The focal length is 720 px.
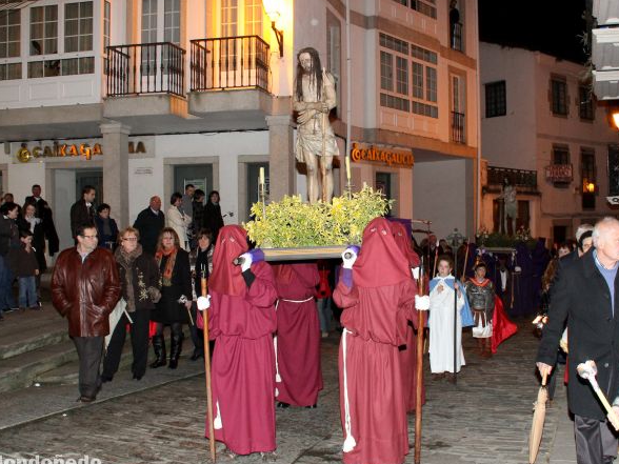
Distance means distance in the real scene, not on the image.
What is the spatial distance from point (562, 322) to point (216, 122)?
14.2m

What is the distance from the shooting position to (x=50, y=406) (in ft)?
28.3

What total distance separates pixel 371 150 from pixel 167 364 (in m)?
12.4

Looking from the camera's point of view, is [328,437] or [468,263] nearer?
[328,437]

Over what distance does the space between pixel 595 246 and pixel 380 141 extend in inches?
662

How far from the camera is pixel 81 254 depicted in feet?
28.9

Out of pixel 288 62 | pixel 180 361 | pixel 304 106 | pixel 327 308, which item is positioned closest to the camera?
pixel 304 106

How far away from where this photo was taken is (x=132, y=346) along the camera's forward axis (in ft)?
37.1

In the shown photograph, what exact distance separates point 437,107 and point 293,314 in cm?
1806

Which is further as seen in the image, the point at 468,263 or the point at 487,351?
the point at 468,263

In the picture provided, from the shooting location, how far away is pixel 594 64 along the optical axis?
1153cm

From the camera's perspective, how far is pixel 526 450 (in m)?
6.79

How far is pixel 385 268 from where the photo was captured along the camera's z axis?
629cm

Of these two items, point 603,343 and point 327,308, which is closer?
point 603,343

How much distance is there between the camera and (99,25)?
1787 centimetres

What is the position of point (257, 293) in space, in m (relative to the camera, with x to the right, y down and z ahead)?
(-0.50, 0.58, 6.83)

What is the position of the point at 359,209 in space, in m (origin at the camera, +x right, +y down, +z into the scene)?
(0.50, -0.22, 7.19)

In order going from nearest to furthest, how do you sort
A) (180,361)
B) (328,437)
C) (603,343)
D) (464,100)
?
(603,343) < (328,437) < (180,361) < (464,100)

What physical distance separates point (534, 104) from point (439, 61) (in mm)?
9553

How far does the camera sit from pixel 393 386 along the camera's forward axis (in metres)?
6.26

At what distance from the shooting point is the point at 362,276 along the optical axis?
20.9ft

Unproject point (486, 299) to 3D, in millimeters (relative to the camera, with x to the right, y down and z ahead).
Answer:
(3025, 1149, 12193)

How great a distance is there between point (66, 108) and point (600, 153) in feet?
93.9
